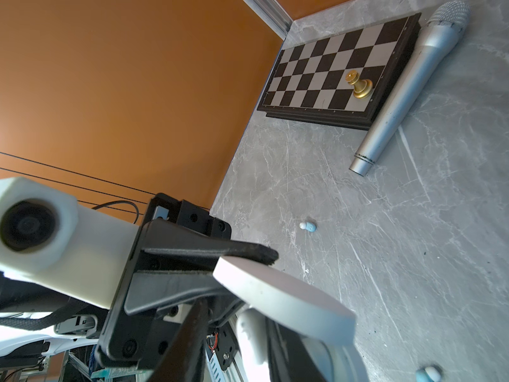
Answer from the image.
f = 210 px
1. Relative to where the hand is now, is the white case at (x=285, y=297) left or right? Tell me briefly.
The white case at (x=285, y=297)? right.
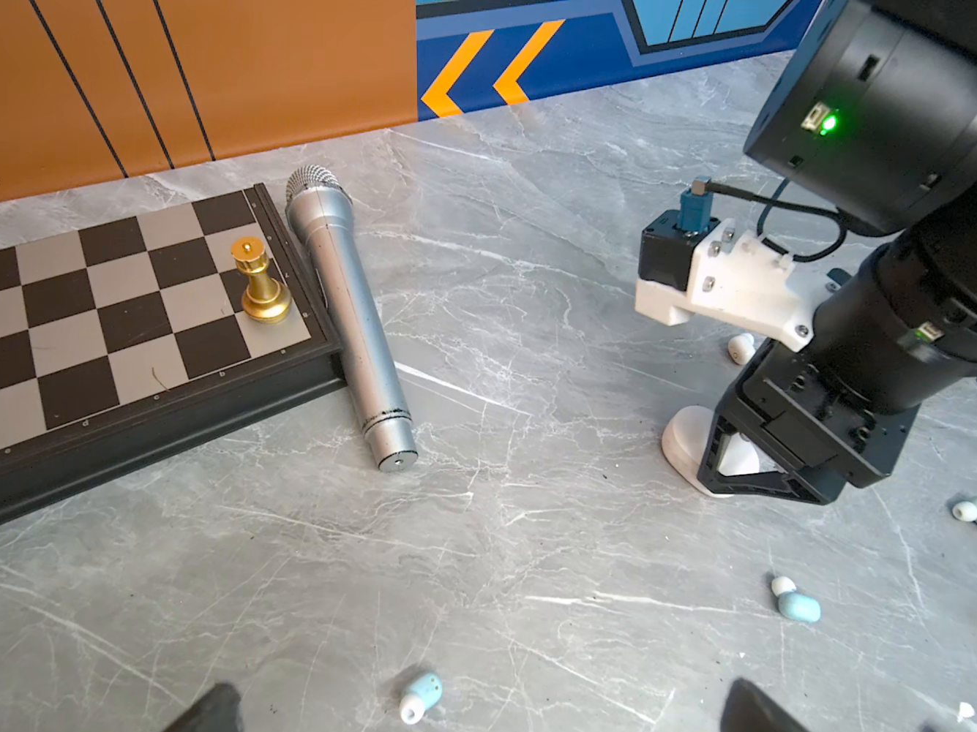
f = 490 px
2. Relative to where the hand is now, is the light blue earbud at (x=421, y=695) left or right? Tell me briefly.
The light blue earbud at (x=421, y=695)? left.
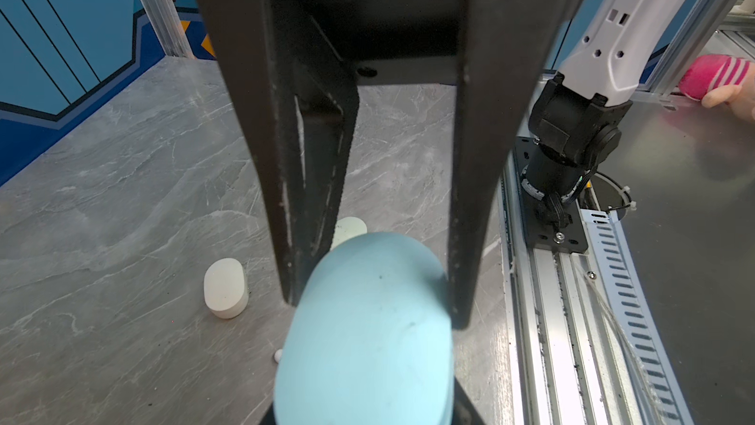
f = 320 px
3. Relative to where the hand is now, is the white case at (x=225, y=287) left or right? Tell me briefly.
The white case at (x=225, y=287)? left.
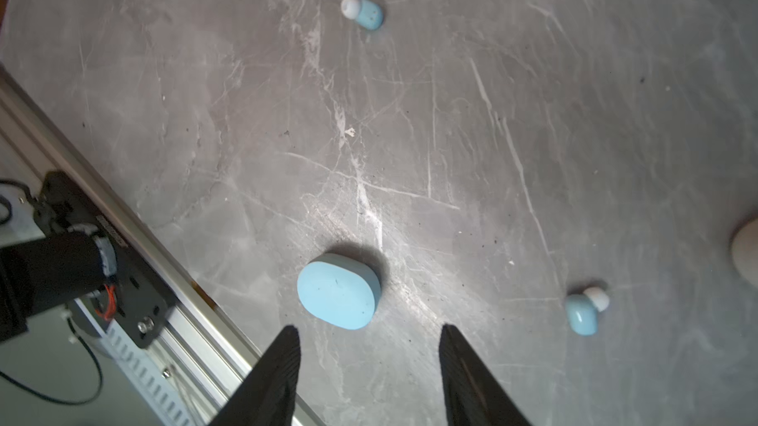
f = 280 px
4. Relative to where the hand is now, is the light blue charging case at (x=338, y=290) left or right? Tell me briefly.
The light blue charging case at (x=338, y=290)? left.
